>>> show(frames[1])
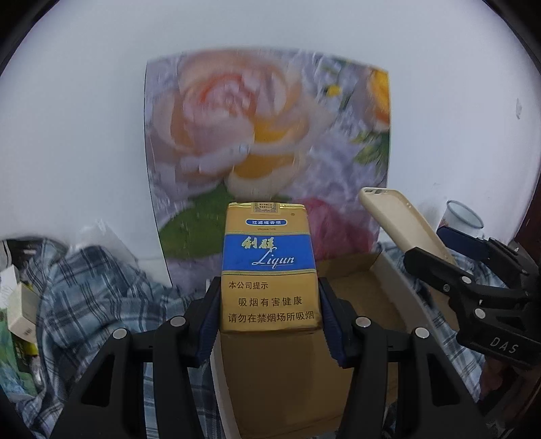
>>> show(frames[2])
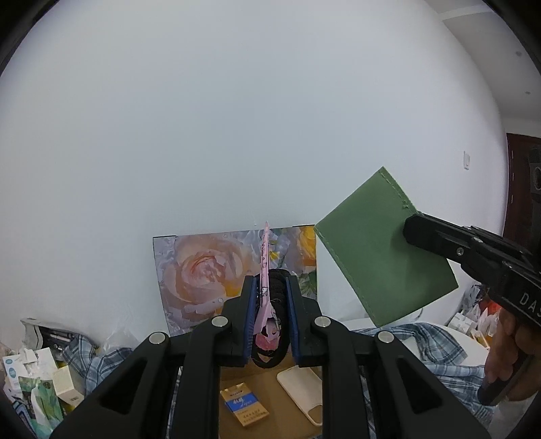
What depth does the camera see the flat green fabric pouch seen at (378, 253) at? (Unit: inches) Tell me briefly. The depth is 4.8 inches.
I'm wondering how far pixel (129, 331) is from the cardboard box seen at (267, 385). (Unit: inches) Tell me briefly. My estimate is 12.4 inches.
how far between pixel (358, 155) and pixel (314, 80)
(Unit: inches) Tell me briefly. roughly 7.8 inches
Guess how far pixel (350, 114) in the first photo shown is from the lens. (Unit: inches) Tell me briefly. Depth: 8.0 inches.
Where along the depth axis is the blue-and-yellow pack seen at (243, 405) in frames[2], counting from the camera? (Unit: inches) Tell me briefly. Estimated at 10.0 inches.
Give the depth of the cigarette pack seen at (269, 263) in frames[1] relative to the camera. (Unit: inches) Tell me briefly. That's 4.4 inches.
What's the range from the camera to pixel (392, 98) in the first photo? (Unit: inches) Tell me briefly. I'd estimate 9.2 inches.
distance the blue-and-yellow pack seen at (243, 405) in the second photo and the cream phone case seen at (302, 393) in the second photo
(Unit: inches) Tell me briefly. Around 4.5 inches, point to point.
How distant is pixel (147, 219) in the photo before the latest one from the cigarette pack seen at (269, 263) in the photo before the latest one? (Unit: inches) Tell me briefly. My estimate is 9.4 inches.
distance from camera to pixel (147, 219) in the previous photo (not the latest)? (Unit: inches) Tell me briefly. Approximately 10.5 inches.
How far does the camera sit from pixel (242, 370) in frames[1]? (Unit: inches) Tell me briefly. I'd say 6.9 inches.
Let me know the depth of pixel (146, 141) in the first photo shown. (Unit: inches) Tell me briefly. Somewhere near 7.1 inches.
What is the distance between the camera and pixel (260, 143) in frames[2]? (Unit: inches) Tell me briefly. About 14.0 inches from the camera.
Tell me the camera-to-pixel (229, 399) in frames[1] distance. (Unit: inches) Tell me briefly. It's roughly 5.8 inches from the lens.
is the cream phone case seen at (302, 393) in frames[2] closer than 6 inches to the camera no
